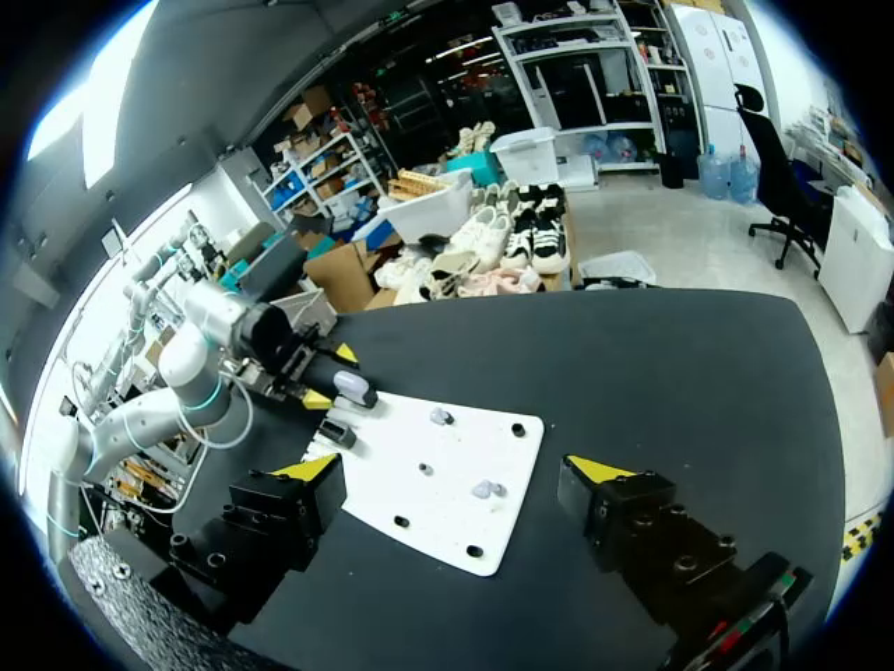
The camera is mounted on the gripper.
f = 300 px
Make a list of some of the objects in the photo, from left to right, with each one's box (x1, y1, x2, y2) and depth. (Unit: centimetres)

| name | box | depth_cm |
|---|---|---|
| white board | [303, 393, 543, 576] | 26.6 |
| cardboard box | [305, 243, 374, 313] | 161.6 |
| cardboard box | [310, 155, 341, 179] | 296.8 |
| cardboard box | [316, 176, 344, 200] | 329.6 |
| white plastic bin | [379, 169, 474, 243] | 114.2 |
| small grey plastic part | [430, 407, 454, 425] | 30.6 |
| white sneaker | [444, 207, 497, 253] | 95.7 |
| white sneaker | [474, 214, 511, 273] | 92.7 |
| white plastic bin | [490, 127, 559, 185] | 108.9 |
| black sneaker | [531, 214, 570, 275] | 78.3 |
| black trash can | [658, 154, 684, 189] | 167.8 |

